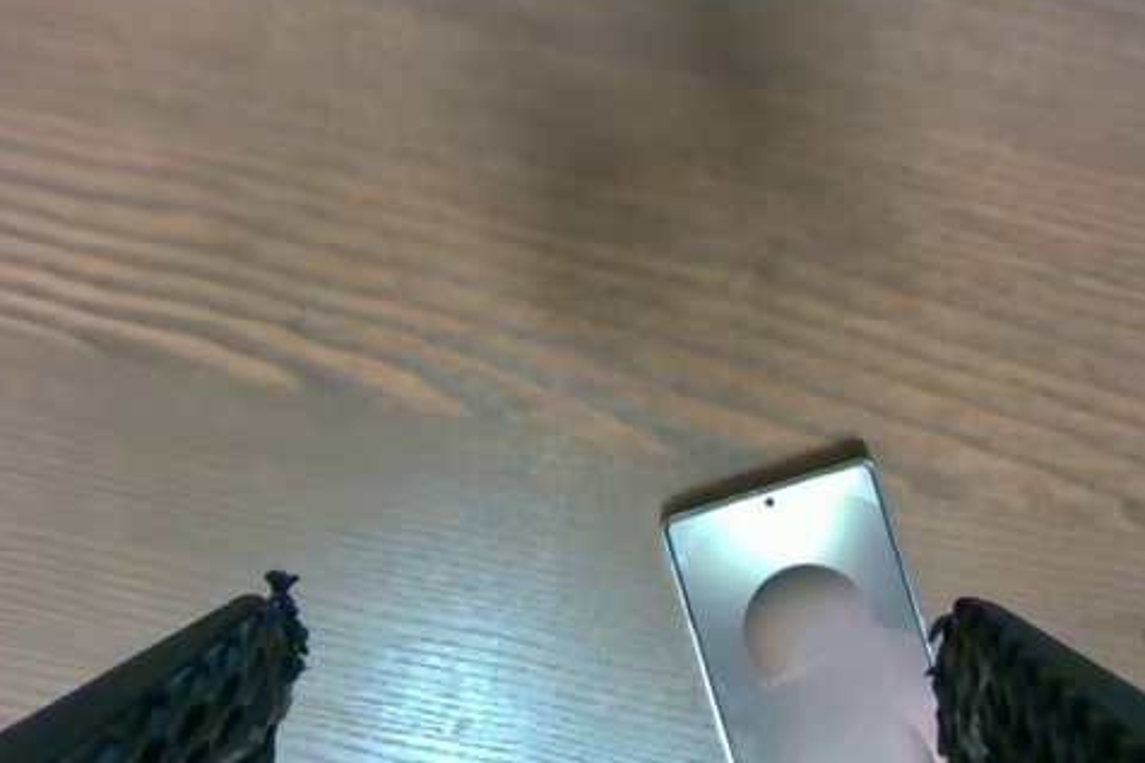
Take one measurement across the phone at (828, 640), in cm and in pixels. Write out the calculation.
Actual span ~ 7.8 cm
Opposite edges: (706, 678), (920, 613)
Span in pixels = sqrt((920 - 706)**2 + (678 - 613)**2) = 224 px
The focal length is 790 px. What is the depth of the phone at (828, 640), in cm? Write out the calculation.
Depth = focal length * actual span / span in pixels = 790 * 7.8 / 224 = 27.5 cm
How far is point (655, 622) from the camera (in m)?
0.276
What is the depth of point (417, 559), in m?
0.274
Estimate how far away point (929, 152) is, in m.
0.294
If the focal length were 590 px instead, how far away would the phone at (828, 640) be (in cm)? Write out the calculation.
Depth = focal length * actual span / span in pixels = 590 * 7.8 / 224 = 20.5 cm
